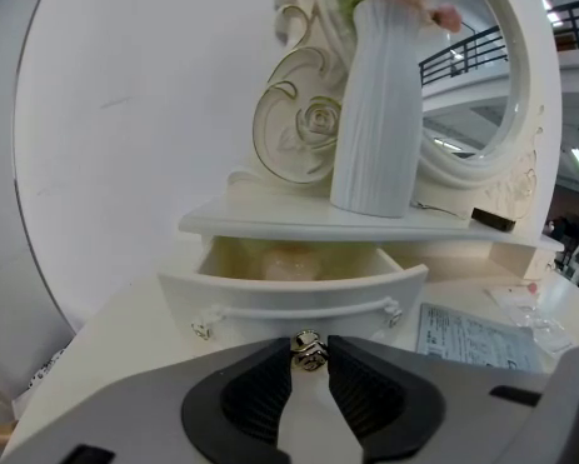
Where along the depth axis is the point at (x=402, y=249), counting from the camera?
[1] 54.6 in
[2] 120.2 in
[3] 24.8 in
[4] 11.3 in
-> 4
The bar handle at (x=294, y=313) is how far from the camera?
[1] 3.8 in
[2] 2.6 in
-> 1
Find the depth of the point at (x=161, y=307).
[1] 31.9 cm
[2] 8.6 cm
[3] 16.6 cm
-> 3
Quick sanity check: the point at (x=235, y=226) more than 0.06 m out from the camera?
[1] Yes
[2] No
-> 1
